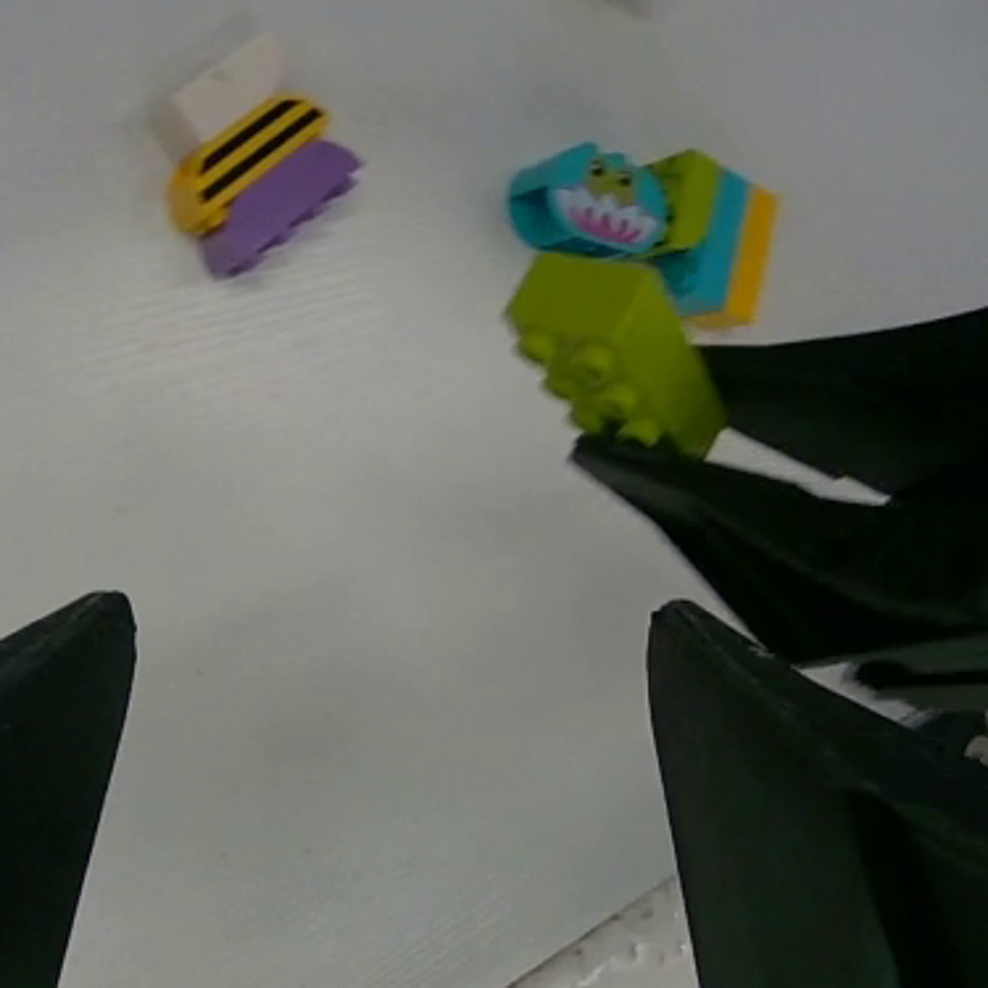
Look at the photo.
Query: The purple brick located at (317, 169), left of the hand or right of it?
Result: left
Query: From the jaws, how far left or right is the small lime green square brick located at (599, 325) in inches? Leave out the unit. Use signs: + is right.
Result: +1.7
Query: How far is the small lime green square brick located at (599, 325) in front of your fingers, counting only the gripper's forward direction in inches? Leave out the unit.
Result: 3.4
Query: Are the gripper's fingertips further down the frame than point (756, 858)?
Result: no
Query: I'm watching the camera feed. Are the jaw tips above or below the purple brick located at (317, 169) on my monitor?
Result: below
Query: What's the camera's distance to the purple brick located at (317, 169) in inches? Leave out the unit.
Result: 14.5
